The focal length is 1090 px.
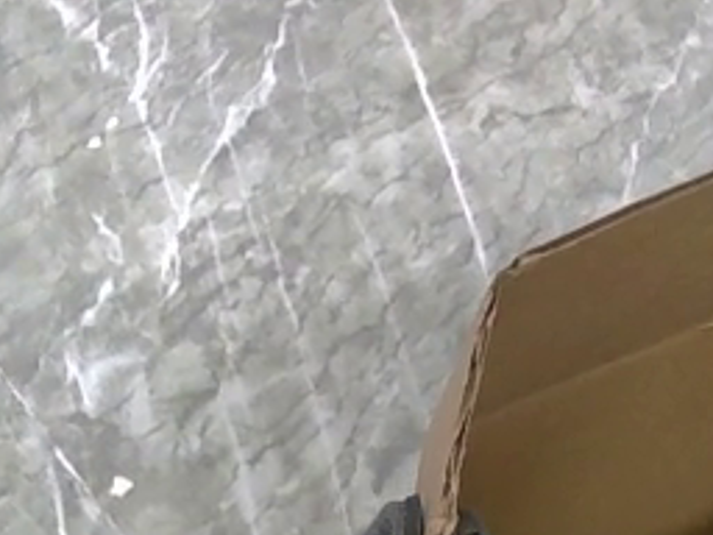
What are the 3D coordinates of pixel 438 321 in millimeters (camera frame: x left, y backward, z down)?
(-29, -380, 19)

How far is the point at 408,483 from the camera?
0.347 meters

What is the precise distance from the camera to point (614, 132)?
445 mm

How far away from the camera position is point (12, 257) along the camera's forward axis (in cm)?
35.7

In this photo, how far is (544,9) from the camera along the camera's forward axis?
46.9 cm

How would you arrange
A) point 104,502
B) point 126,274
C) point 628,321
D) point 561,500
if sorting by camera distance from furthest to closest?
point 126,274 > point 104,502 > point 561,500 > point 628,321

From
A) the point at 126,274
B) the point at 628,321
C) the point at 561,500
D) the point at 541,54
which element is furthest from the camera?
the point at 541,54

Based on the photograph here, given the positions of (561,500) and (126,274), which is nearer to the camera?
(561,500)

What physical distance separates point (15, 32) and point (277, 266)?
12.2 cm

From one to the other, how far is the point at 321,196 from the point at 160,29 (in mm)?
86

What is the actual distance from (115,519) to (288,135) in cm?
15.4

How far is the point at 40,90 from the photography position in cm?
39.1

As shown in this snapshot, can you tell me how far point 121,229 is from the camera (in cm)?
37.1

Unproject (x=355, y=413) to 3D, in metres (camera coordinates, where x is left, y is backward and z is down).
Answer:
(0.000, -0.356, 0.048)

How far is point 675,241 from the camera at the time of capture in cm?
14.8

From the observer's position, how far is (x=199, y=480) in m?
0.333

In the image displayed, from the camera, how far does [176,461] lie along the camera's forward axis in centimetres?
33.5

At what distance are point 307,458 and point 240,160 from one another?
112 mm

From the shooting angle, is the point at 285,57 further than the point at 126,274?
Yes

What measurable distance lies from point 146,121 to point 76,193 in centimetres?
3.8

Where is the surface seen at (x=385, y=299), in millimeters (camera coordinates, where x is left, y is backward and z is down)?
(-11, -380, 12)

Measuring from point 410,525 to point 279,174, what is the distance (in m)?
0.274
